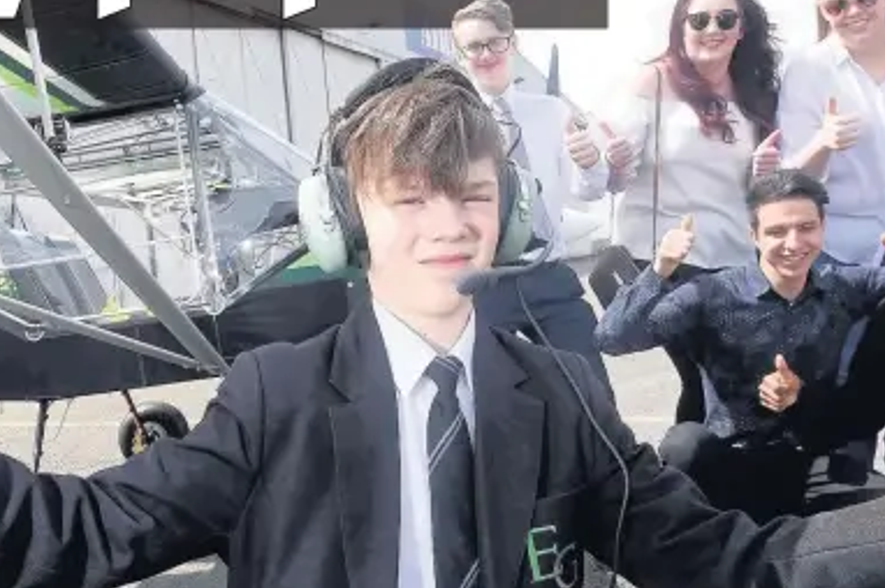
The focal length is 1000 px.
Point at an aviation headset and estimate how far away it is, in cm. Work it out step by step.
Location: (339, 197)
Edges: (297, 188), (531, 174)
Apparent span = √((531 - 297)² + (188 - 174)²) = 234 px
Actual span ≈ 21.5 cm
Depth = focal length × actual span / apparent span = 1000 × 21.5 / 234 = 91.9 cm
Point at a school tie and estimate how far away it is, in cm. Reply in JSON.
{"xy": [455, 556], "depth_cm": 84.6}
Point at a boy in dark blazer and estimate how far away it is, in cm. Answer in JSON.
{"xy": [404, 489], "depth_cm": 85.2}
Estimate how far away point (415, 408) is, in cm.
86.9
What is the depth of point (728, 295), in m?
1.167
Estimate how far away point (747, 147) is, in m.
1.135
